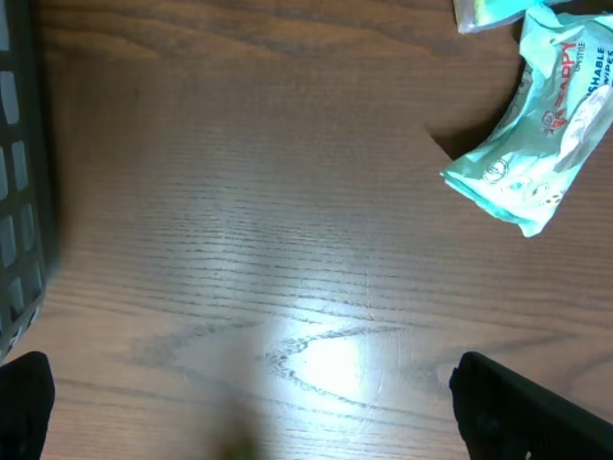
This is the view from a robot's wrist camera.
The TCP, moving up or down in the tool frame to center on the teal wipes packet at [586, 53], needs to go 6 cm up.
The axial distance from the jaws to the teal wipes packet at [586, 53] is 14 cm.
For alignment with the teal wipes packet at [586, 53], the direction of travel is right.
